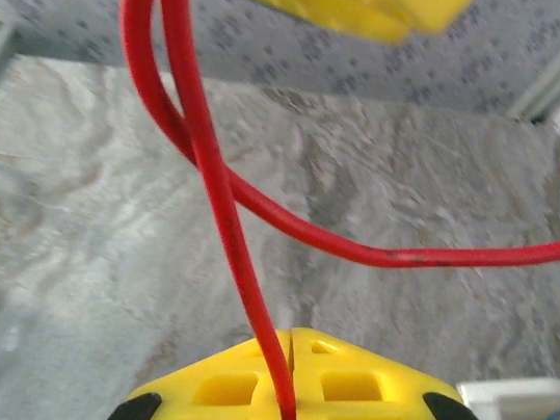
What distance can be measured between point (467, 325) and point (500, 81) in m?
0.383

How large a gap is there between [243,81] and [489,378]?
45.9 centimetres

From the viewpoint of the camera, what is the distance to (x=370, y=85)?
58.0 cm

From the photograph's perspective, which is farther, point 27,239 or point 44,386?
point 27,239

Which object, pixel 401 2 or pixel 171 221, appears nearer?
pixel 401 2

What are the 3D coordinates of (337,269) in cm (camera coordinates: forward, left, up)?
(39.0, -5.5, -5.7)

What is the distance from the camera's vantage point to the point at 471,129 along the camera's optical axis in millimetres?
529

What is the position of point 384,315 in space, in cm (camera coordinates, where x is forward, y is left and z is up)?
(37.4, -9.7, -9.7)

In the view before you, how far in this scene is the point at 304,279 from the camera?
1.244 ft

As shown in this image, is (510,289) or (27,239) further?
(510,289)

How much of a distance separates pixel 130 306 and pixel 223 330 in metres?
0.080

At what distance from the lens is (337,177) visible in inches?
17.68

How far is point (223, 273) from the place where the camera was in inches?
14.55

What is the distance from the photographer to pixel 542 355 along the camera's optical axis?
14.91 inches

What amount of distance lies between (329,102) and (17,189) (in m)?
0.355

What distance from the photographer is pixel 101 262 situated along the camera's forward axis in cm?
35.6

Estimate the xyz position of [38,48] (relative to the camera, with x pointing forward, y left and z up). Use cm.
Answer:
(52.1, 31.3, 21.0)

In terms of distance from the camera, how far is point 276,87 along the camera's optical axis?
0.506m

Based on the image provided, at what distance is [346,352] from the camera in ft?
0.259

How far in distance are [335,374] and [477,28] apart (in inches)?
21.90

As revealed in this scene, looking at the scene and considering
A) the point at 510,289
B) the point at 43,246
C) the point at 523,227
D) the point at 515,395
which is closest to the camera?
the point at 515,395

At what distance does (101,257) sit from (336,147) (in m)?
0.275

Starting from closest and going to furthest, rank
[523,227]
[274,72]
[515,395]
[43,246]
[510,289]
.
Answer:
[515,395]
[43,246]
[510,289]
[523,227]
[274,72]
